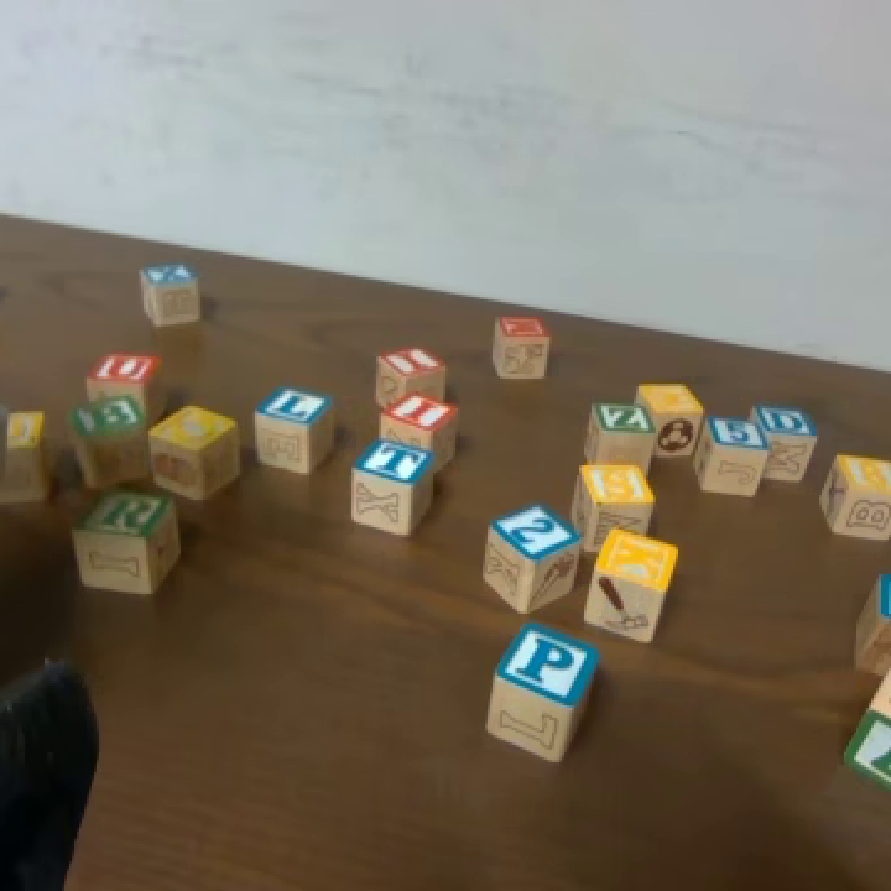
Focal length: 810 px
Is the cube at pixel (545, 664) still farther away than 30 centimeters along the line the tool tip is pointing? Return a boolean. false
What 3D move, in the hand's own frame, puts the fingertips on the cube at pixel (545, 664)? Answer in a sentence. It's 1.7 centimeters to the right, 11.4 centimeters down and 15.0 centimeters forward.
